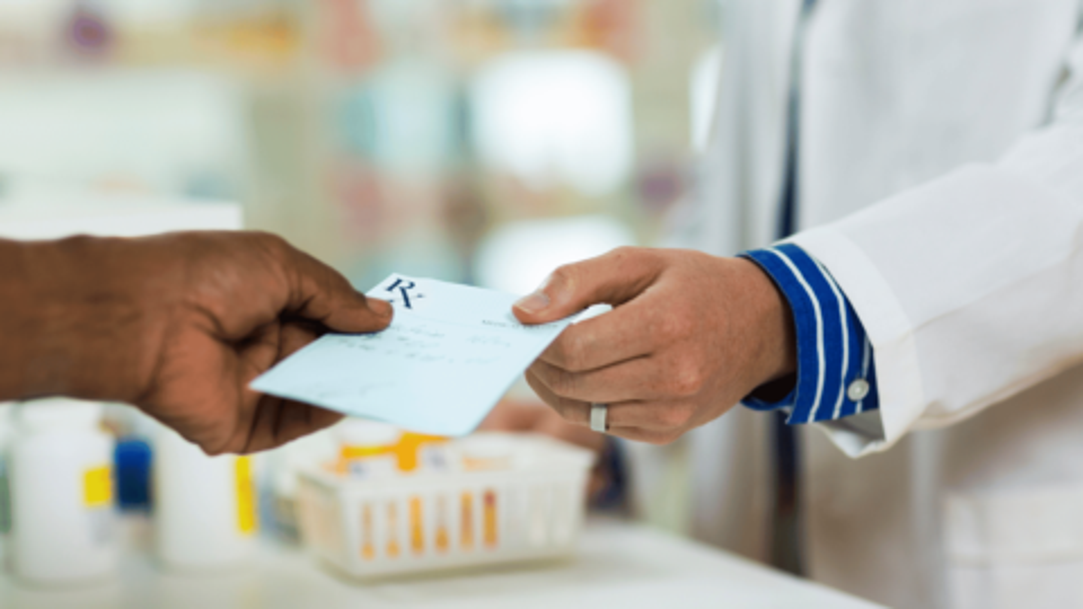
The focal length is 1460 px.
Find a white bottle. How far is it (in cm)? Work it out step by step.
Pixel: (62, 495)
Endpoints: (59, 400), (64, 585)
Size in pixels = √((64 − 59)² + (585 − 400)²) = 185 px
Real size ≈ 9.9 cm
Distance from the camera = focal length × real size ÷ size in pixels = 1460 × 9.9 ÷ 185 = 78.1 cm
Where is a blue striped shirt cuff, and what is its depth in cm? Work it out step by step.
Pixel: (820, 341)
Endpoints: (790, 244), (840, 418)
Size in pixels = √((840 − 790)² + (418 − 244)²) = 181 px
Real size ≈ 8.4 cm
Distance from the camera = focal length × real size ÷ size in pixels = 1460 × 8.4 ÷ 181 = 67.8 cm
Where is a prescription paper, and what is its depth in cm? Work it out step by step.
Pixel: (418, 359)
Endpoints: (253, 389), (571, 321)
Size in pixels = √((571 − 253)² + (389 − 321)²) = 325 px
Real size ≈ 13.5 cm
Distance from the camera = focal length × real size ÷ size in pixels = 1460 × 13.5 ÷ 325 = 60.6 cm
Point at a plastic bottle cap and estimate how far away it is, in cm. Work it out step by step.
Pixel: (59, 413)
Endpoints: (19, 413), (100, 411)
Size in pixels = √((100 − 19)² + (413 − 411)²) = 81 px
Real size ≈ 4.4 cm
Distance from the camera = focal length × real size ÷ size in pixels = 1460 × 4.4 ÷ 81 = 79.3 cm
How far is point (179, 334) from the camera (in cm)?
59.5
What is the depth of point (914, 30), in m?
0.829
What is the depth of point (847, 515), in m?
0.848
